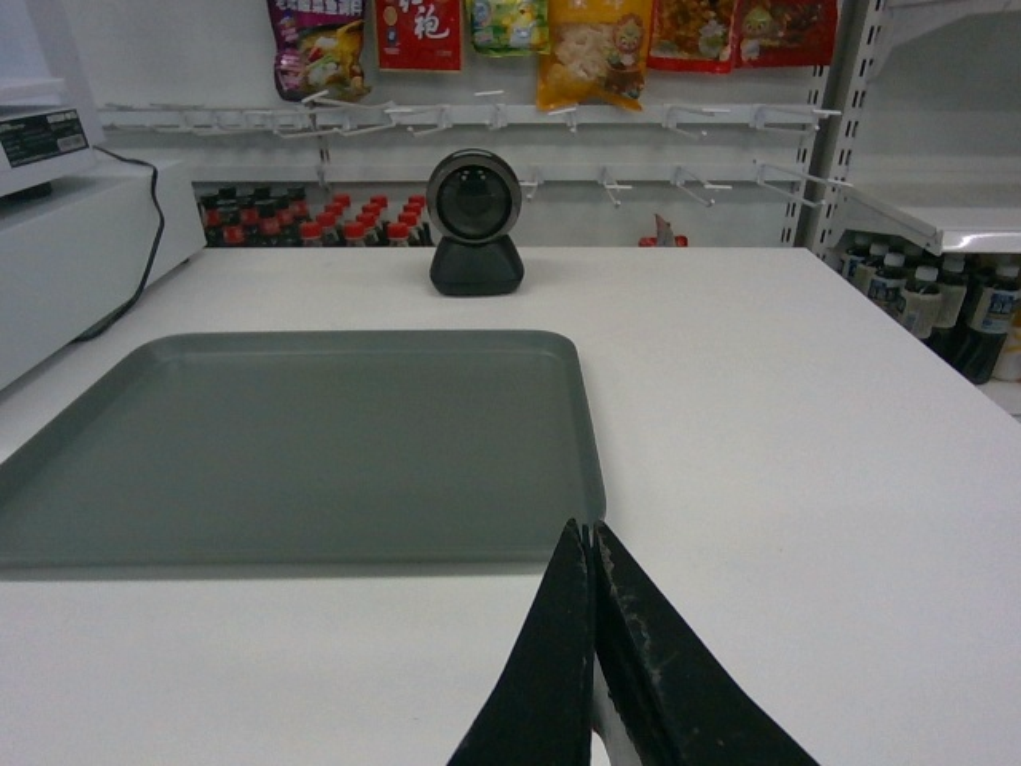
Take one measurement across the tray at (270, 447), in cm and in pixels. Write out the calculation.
Real size ≈ 35.0 cm
Endpoints: (16, 451), (594, 444)
Size in the image = sqrt((594 - 16)^2 + (451 - 444)^2) = 578 px
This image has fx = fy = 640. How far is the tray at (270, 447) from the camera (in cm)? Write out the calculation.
Depth = focal length * real size / size in the image = 640 * 35.0 / 578 = 38.8 cm
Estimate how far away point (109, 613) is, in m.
0.297
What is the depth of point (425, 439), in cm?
41.7
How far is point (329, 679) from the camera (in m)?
0.266
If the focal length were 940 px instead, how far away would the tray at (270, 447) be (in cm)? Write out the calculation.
Depth = focal length * real size / size in the image = 940 * 35.0 / 578 = 56.9 cm
